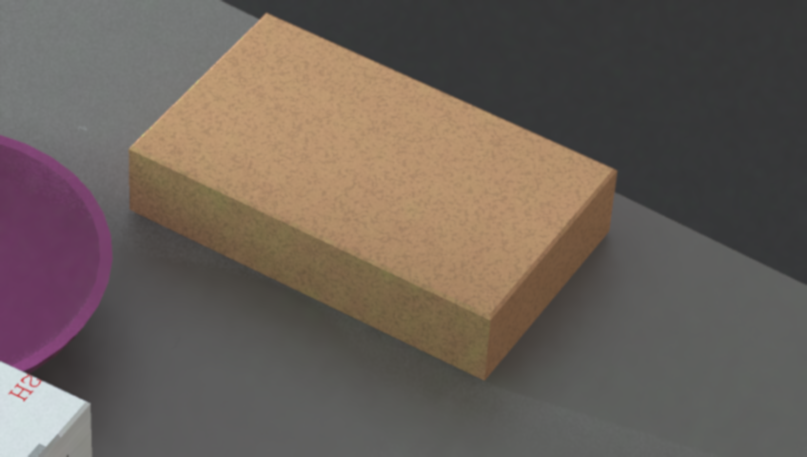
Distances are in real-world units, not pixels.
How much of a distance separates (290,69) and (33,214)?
0.256 feet

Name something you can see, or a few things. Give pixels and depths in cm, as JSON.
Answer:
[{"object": "box", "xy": [373, 193], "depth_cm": 81.5}]

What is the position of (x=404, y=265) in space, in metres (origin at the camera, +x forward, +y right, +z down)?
(0.798, 0.000, 0.009)

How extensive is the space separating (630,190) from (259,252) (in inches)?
55.31

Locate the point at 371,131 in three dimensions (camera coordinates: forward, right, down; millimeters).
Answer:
(831, -8, -24)

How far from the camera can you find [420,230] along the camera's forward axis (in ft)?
2.646

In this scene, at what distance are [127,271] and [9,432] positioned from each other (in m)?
0.126

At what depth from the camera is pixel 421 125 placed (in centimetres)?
83.3

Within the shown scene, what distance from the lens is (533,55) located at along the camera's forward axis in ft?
7.560

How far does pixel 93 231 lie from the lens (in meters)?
0.803

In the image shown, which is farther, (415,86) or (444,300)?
(415,86)

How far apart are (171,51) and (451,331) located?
0.134 metres

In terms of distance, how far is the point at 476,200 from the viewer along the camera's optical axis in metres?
0.815

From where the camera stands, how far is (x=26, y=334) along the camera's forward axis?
800 mm

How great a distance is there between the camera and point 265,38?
854 millimetres

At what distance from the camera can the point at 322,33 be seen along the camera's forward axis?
2.310m
